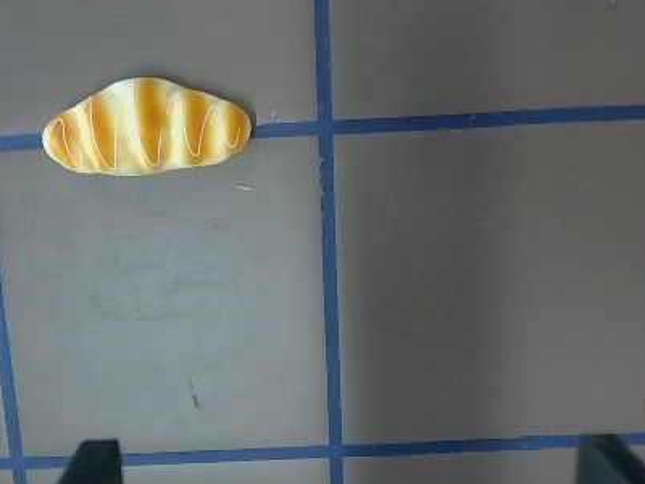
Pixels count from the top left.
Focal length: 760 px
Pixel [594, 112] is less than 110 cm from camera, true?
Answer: yes
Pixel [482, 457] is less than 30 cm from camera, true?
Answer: no
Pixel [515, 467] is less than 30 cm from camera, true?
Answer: no
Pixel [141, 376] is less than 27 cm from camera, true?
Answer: no
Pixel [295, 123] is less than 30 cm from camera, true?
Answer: no
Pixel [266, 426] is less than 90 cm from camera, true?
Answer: yes
